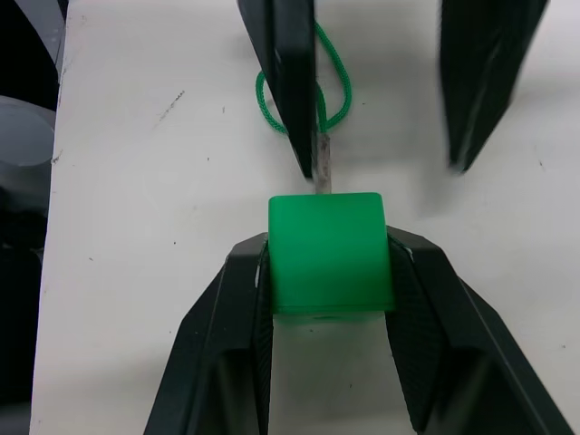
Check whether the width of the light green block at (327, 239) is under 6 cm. Yes.
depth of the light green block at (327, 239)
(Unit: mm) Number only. 82
